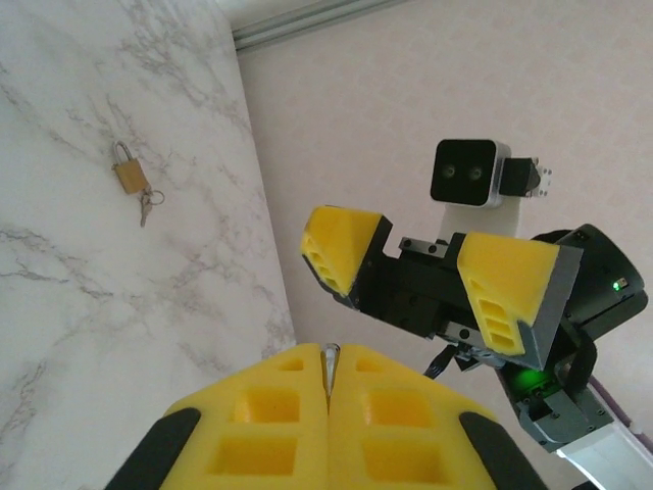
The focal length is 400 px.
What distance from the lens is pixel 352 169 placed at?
76.5 cm

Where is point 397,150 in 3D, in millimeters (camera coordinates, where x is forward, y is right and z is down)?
(754, 136, -175)

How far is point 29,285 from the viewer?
0.219 metres

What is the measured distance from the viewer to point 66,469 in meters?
0.217

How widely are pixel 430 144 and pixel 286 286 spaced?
0.380m

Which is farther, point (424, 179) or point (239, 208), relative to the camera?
point (424, 179)

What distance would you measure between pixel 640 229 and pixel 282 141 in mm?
664

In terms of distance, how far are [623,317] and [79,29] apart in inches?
18.25

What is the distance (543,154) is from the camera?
71.4 centimetres

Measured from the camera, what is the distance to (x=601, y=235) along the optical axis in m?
0.268

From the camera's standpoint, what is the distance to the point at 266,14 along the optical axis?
766 millimetres

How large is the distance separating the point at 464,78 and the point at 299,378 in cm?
79.1

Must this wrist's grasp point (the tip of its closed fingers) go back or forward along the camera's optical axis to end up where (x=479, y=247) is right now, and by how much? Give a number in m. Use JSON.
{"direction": "forward", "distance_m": 0.059}

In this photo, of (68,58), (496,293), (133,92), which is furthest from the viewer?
(133,92)

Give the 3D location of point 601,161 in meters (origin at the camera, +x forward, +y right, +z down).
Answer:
(0.698, 0.488, -0.144)

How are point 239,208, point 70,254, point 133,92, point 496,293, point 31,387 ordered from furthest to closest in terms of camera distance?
point 239,208
point 133,92
point 70,254
point 31,387
point 496,293

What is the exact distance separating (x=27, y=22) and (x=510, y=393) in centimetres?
42.4

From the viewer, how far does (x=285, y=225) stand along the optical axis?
0.777 m

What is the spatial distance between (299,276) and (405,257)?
511 mm

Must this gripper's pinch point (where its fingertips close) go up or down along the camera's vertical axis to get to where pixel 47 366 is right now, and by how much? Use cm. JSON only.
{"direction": "down", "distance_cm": 3.9}

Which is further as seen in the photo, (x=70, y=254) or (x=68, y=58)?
(x=68, y=58)

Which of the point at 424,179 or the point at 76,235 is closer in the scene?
the point at 76,235

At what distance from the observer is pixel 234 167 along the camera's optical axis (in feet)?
1.978

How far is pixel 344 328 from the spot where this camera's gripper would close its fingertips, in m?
0.668

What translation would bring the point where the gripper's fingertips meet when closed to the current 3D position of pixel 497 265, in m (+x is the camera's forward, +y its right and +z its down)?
(0.057, 0.065, -0.021)

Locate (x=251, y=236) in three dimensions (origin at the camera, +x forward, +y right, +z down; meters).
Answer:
(0.605, -0.111, -0.011)

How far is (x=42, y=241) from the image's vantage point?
0.235m
